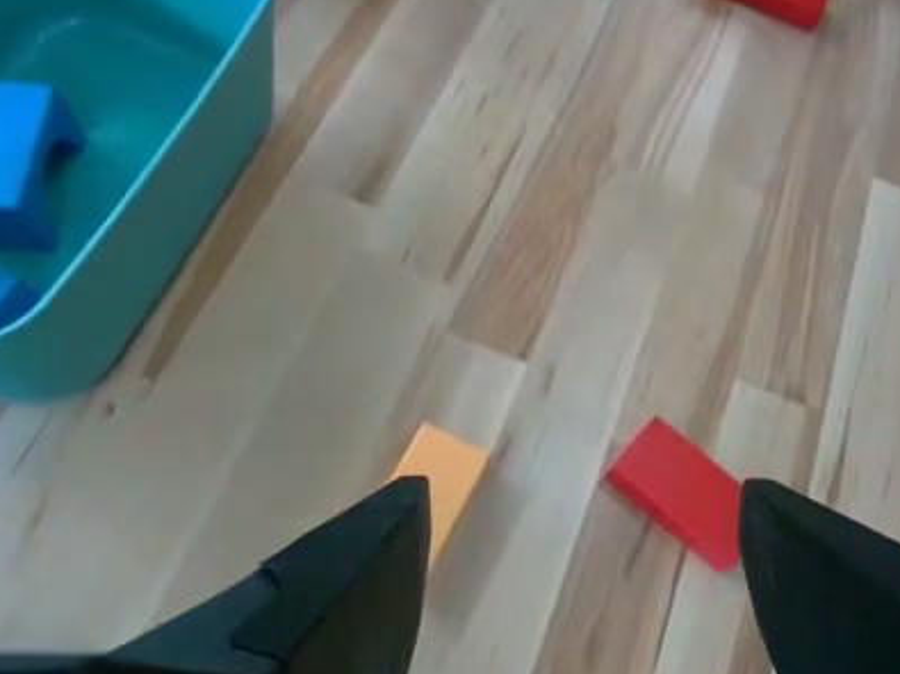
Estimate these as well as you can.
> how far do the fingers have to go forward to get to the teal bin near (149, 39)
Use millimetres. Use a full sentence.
Along the tool axis, the teal bin near (149, 39) sits beyond the tool tip by 277 mm.
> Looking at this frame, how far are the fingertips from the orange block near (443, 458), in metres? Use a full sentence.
Measured at the fingertips, my distance to the orange block near (443, 458) is 0.175 m.
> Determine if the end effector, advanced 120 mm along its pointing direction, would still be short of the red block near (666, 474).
Yes.
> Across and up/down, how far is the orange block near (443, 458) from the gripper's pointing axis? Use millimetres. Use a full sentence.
To center the orange block near (443, 458) on the tool axis, the gripper moves 44 mm to the left and 65 mm down.
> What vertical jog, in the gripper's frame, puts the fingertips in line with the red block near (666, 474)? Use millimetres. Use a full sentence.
The gripper's vertical error to the red block near (666, 474), expressed in its own frame, is 76 mm down.
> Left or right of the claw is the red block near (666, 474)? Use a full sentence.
Compared with the jaws, the red block near (666, 474) is off to the right.
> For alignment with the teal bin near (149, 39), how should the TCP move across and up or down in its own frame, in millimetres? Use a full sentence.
The in-plane displacement from the gripper axis to the teal bin near (149, 39) amounts to 189 mm to the left and 91 mm up.
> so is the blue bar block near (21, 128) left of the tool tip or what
Yes.
